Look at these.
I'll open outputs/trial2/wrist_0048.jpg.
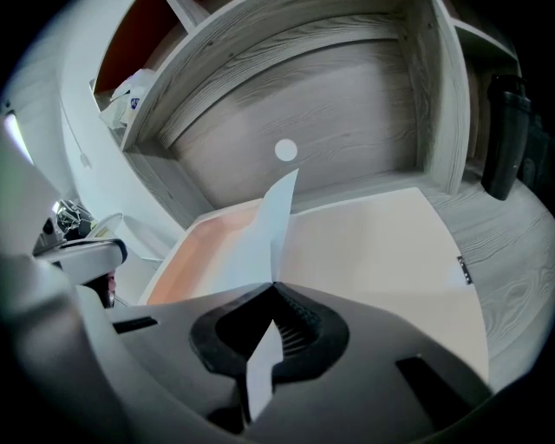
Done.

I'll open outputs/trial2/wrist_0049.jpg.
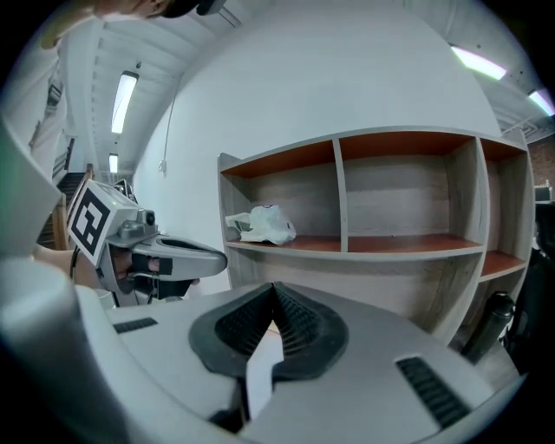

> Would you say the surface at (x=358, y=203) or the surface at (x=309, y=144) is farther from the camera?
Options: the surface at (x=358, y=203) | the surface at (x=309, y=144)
the surface at (x=358, y=203)
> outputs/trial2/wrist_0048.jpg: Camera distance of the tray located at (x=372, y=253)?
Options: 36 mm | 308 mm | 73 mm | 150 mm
150 mm
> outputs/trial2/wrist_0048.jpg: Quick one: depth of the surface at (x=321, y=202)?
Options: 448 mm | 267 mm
267 mm
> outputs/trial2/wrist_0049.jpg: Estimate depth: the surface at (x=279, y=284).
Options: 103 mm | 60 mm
103 mm
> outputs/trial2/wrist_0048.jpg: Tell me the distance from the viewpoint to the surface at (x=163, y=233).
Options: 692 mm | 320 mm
692 mm
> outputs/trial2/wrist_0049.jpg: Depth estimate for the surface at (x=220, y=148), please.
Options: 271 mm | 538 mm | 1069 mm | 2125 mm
538 mm
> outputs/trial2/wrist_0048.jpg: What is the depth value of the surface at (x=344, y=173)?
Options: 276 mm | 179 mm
276 mm
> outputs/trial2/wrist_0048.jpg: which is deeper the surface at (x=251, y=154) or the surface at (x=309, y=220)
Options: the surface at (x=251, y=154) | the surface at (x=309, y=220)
the surface at (x=251, y=154)
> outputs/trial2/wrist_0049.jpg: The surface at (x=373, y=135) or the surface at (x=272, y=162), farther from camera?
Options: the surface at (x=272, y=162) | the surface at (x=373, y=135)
the surface at (x=272, y=162)
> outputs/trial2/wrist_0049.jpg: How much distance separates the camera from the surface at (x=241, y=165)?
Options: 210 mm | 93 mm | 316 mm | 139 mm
316 mm
